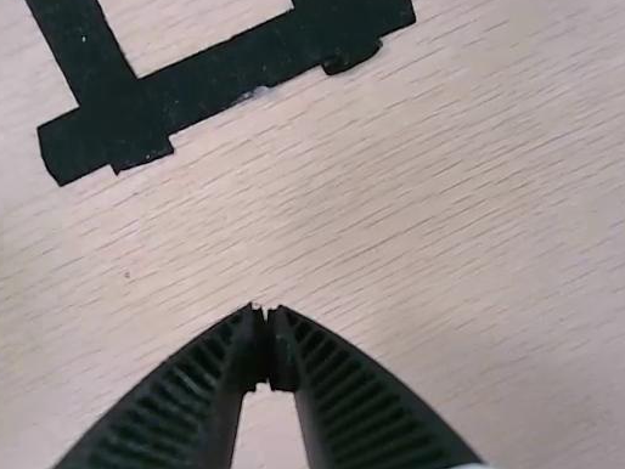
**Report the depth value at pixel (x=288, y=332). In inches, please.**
5 in

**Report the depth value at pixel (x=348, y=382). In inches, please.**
4 in

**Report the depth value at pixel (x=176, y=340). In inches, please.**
6 in

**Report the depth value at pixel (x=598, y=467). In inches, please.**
7 in

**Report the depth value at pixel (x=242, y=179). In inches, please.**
6 in

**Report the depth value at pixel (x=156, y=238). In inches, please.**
6 in

